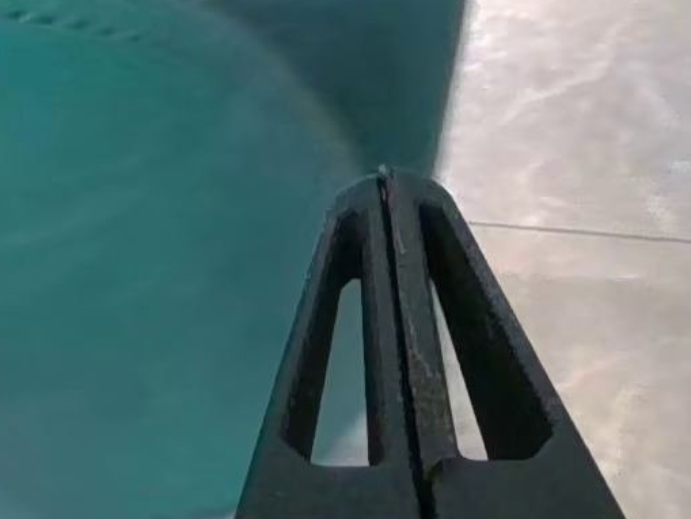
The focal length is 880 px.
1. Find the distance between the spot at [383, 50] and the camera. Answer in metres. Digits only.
0.396
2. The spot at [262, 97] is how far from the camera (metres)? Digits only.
0.186
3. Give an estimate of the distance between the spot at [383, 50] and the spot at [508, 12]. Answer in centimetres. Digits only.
106.5
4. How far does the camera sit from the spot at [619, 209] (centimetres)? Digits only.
112.8
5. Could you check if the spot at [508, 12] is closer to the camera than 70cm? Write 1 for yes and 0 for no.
0
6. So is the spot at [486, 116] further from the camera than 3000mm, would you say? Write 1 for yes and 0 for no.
0
